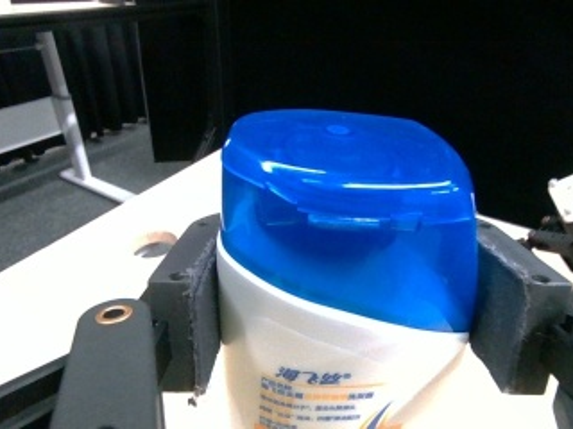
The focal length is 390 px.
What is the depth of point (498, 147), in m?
0.617
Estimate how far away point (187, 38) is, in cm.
132.4
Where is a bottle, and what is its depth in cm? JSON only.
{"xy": [348, 236], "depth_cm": 6.6}
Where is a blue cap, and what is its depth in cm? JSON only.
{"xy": [350, 208], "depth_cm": 6.6}
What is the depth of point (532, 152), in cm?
58.9
